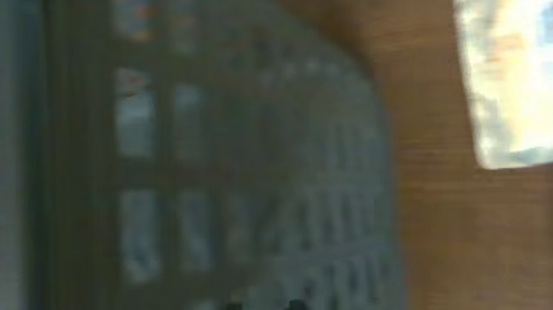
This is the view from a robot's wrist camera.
Give an estimate of the distance between pixel (427,59) and pixel (441,262). Use cm. Answer: 13.4
How far are pixel (538,273) and pixel (382,0) from each other, in cm? Answer: 20.4
Camera distance of pixel (382,0), in cm? Answer: 35.5
i need the depth for pixel (427,59)
Use cm. Answer: 33.4
